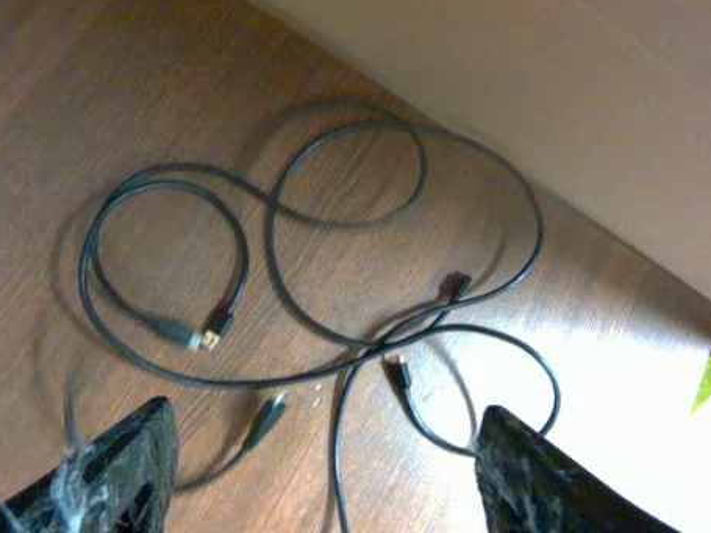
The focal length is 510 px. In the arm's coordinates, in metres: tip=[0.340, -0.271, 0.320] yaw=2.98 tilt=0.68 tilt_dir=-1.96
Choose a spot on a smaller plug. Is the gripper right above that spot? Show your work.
Smaller plug: at (274, 408)
Going straight down, the gripper lands at: (258, 385)
Gap right in the image ≈ 0.013 m
Gap up in the image ≈ -0.017 m
Image right, in the arm's axes = (cos(yaw), sin(yaw)) = (cos(2.98), sin(2.98)) = (-0.987, 0.161)
Image up, in the arm's axes = (-sin(yaw), cos(yaw)) = (-0.161, -0.987)
Move = gap right × image right + gap up × image up = 0.013 × (-0.987, 0.161) + (-0.017) × (-0.161, -0.987) = (-0.010, 0.019) m
New position = tip + move = (0.340, -0.271) + (-0.010, 0.019) = (0.330, -0.252) m
Distance to move = √((-0.010)² + 0.019²) = 0.021 m
Lined up (within 0.02 m)? 0.021 ≥ 0.02, so no
